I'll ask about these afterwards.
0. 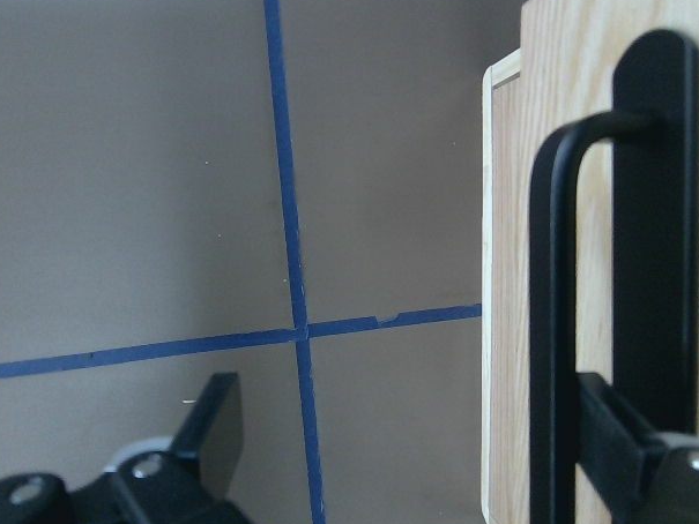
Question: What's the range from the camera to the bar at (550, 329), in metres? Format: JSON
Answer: {"estimate_m": 0.135}

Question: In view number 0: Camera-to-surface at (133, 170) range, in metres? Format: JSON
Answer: {"estimate_m": 0.350}

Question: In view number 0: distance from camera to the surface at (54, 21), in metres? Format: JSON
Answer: {"estimate_m": 0.334}

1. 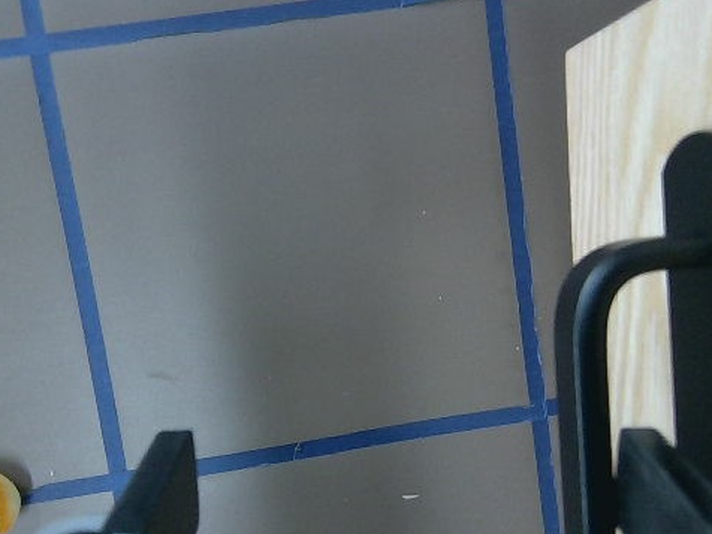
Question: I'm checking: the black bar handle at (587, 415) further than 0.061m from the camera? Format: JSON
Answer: {"estimate": true}

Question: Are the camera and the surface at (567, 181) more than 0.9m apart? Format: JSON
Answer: {"estimate": false}

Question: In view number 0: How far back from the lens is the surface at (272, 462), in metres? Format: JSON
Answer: {"estimate_m": 0.387}

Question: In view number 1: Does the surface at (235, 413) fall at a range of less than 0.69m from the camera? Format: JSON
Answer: {"estimate": true}

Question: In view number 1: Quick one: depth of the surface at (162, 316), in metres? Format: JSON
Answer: {"estimate_m": 0.379}

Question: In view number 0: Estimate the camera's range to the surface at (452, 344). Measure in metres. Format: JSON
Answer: {"estimate_m": 0.395}

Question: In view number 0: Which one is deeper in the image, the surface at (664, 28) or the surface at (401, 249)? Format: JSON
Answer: {"estimate": "surface at (401, 249)"}

